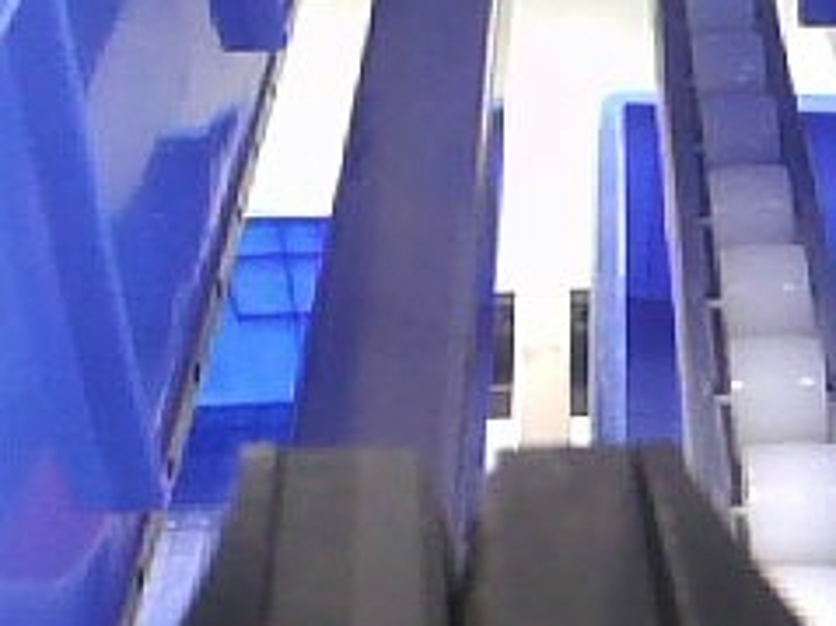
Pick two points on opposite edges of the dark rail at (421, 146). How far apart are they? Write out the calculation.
Real size ≈ 4.1 cm
Opposite edges: (348, 142), (494, 151)
Size in pixels = √((494 - 348)² + (151 - 142)²) = 146 px
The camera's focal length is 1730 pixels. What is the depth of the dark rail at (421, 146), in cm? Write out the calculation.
Distance from the camera = focal length · real size / size in pixels = 1730 · 4.1 / 146 = 48.6 cm
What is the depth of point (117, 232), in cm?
34.5
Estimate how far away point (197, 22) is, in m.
0.43
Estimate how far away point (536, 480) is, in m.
0.11
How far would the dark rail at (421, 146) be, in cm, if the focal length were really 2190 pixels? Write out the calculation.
Distance from the camera = focal length · real size / size in pixels = 2190 · 4.1 / 146 = 61.5 cm
